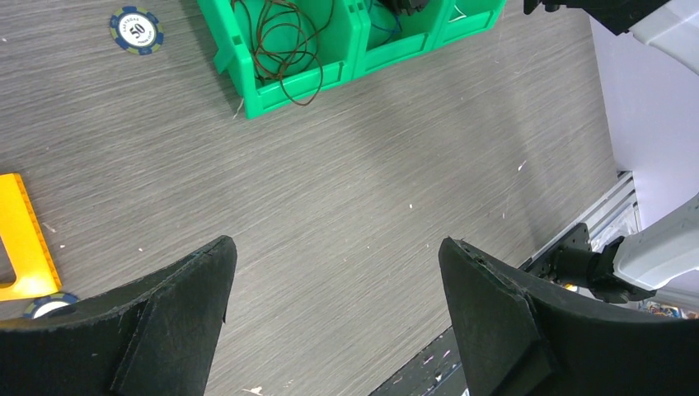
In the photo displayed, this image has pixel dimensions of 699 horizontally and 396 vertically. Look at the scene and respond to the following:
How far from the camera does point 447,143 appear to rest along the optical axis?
49.3 centimetres

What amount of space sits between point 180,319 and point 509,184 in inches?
21.96

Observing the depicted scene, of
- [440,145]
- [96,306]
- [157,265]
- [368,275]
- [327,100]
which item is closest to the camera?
[96,306]

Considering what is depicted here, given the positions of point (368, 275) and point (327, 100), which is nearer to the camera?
point (327, 100)

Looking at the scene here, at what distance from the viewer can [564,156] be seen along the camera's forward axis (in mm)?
633

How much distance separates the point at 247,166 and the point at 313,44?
147 mm

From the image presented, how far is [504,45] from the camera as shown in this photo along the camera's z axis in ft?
1.784

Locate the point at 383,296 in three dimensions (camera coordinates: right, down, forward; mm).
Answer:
(43, 124, 452)

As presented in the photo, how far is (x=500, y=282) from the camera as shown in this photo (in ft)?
0.308

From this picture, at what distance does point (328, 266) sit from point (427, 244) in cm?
14.9

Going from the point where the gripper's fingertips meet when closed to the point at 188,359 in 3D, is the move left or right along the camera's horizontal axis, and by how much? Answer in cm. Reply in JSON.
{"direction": "left", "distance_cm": 4.3}

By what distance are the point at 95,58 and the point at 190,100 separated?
7.8 centimetres

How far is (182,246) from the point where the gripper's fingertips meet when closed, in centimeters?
24.3

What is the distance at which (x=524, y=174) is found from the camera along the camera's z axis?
22.84 inches

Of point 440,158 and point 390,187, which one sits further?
point 440,158

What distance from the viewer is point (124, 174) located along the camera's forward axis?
1.014 feet

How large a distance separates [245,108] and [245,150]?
47 millimetres

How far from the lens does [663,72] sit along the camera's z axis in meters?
0.635

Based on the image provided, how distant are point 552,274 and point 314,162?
1.558 ft

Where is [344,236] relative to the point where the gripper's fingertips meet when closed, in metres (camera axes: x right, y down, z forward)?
(-0.003, 0.026, 0.270)

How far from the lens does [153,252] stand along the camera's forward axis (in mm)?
323

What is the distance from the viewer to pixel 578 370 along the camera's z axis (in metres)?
0.064

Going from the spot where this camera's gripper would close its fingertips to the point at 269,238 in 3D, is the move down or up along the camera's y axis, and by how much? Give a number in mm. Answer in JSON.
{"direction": "down", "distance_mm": 24}

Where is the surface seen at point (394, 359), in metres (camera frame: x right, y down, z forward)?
(0.059, 0.210, 0.464)

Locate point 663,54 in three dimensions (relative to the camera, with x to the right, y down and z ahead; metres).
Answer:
(0.560, -0.256, 0.628)

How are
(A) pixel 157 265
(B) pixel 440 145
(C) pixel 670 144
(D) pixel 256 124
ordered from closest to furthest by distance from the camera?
1. (A) pixel 157 265
2. (D) pixel 256 124
3. (B) pixel 440 145
4. (C) pixel 670 144

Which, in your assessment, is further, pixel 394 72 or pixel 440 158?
pixel 440 158
